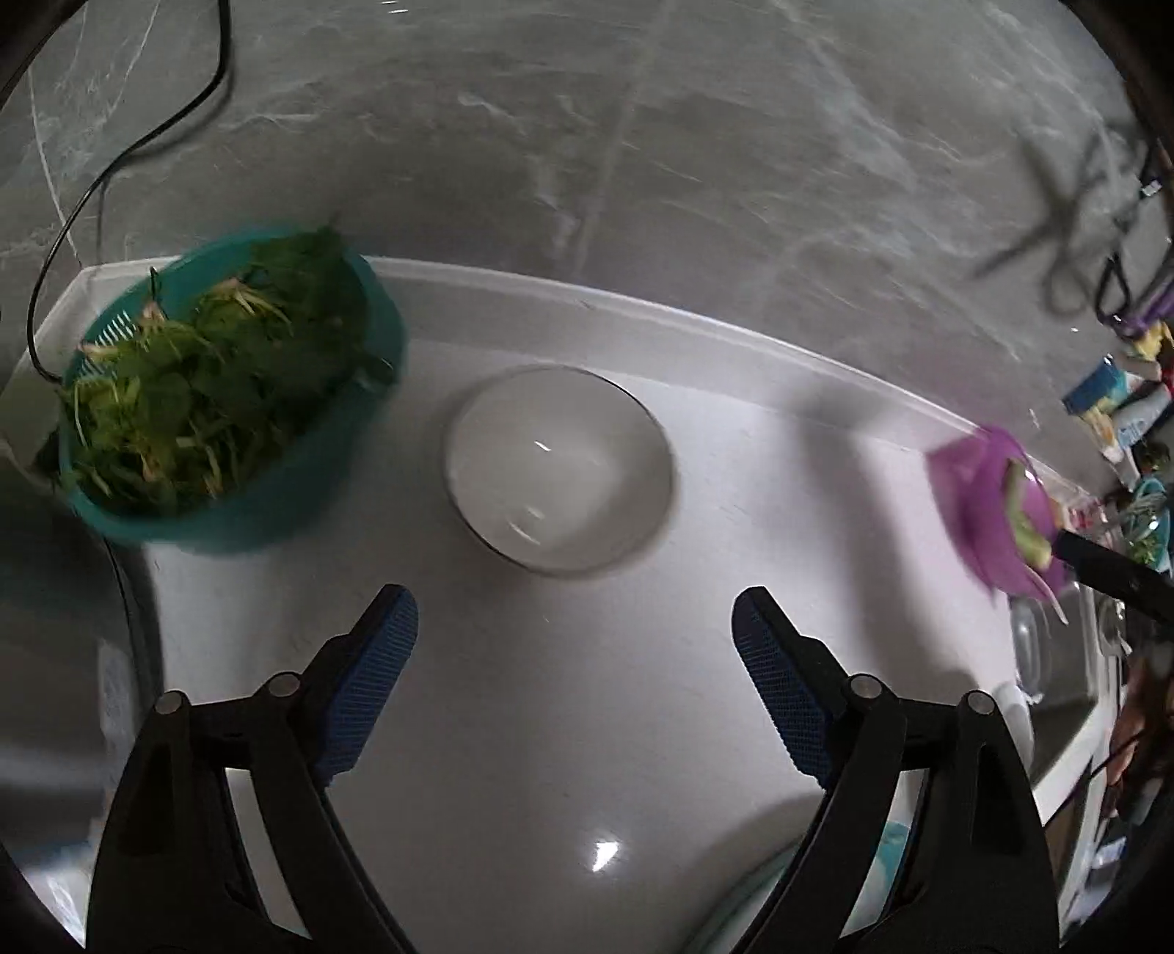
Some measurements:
> Estimate the true distance between the white counter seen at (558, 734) and the white bowl seen at (560, 470). Answer in inches.
5.8 inches
> Measure the width of the white bowl from the image. Answer in inches.
5.4 inches
> Which has the larger depth value, the white counter or the white bowl?
the white bowl
